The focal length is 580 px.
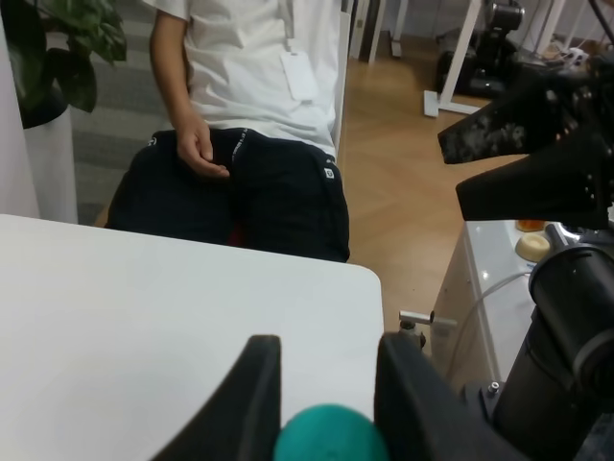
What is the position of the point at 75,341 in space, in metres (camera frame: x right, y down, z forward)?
(-0.213, 0.096, 0.528)

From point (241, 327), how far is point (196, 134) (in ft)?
1.851

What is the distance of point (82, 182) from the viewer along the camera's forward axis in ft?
5.638

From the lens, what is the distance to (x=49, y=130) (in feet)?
3.971

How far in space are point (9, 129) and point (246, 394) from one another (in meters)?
0.988

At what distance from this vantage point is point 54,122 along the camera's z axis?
4.009ft

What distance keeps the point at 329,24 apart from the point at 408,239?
88.5 centimetres

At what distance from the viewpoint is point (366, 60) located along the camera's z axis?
3.223 m

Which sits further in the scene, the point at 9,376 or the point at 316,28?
the point at 316,28

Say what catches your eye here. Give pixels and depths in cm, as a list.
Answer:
- person (250, 126): 109.1 cm

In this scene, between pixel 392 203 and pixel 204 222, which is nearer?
pixel 204 222

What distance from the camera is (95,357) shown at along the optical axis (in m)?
0.517

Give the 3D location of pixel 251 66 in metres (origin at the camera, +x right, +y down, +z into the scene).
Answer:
(-0.112, -0.312, 1.087)

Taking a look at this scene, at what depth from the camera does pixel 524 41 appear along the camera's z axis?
2.977 m

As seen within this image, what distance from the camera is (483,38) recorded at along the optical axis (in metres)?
2.901

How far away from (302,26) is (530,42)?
2.215m

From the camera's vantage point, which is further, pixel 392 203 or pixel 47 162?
pixel 392 203

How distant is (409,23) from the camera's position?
3461mm
